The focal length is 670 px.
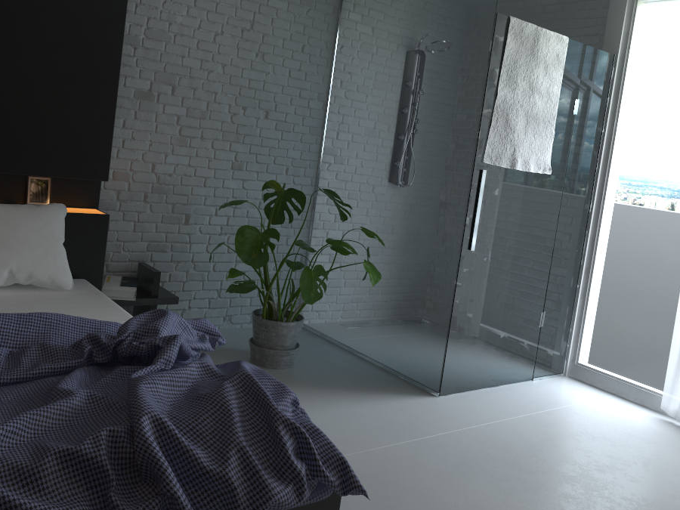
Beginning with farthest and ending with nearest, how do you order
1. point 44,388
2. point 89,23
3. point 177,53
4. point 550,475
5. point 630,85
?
point 630,85 → point 177,53 → point 89,23 → point 550,475 → point 44,388

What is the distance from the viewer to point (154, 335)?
212 cm

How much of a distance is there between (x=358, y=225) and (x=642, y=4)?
2266 mm

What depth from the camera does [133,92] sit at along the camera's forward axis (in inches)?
148

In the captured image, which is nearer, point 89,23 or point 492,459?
point 492,459

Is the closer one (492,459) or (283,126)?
(492,459)

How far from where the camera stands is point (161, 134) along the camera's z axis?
12.8 feet

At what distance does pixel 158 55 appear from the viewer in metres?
3.80

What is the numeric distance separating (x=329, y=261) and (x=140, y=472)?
3.11 meters

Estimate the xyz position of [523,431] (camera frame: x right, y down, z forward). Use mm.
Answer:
(924, 879, 3441)

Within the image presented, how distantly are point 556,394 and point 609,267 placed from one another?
894 mm

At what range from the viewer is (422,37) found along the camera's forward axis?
386cm

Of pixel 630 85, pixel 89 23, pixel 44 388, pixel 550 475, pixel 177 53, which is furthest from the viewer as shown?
pixel 630 85

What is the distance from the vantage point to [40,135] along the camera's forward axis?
334 cm

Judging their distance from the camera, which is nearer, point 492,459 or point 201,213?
point 492,459

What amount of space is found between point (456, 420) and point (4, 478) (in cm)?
246

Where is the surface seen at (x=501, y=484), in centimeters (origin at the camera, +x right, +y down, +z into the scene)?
(66, 94, 284)

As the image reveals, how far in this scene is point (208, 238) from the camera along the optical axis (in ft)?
14.0

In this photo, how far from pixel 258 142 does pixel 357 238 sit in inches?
35.7

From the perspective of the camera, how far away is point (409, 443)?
310 centimetres

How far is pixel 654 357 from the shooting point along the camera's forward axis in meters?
4.08

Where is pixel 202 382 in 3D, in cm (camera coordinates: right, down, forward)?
(-37, 35, 185)

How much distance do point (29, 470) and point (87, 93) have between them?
8.23 feet
